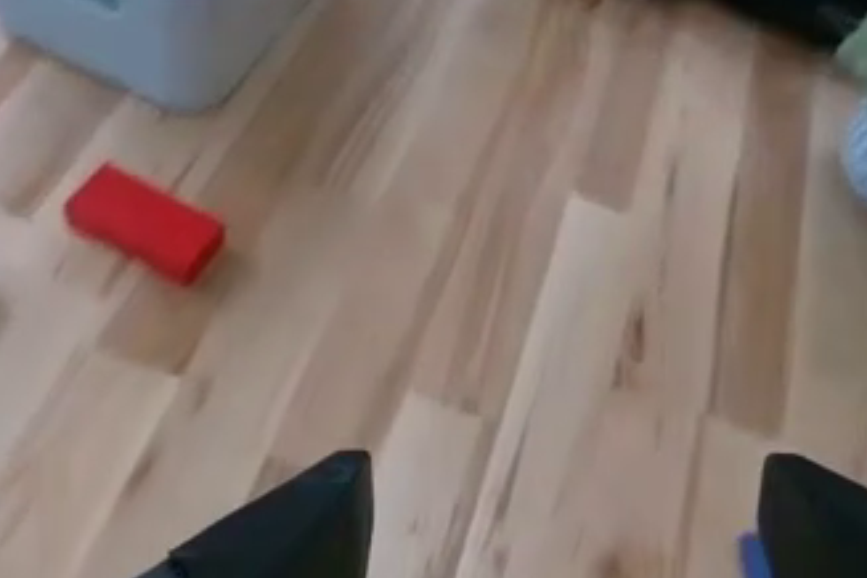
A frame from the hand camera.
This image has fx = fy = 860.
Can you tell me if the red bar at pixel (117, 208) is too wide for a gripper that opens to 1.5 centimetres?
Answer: yes
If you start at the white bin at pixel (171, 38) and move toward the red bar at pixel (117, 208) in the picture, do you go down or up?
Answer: down
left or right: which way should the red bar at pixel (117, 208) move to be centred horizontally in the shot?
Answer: right
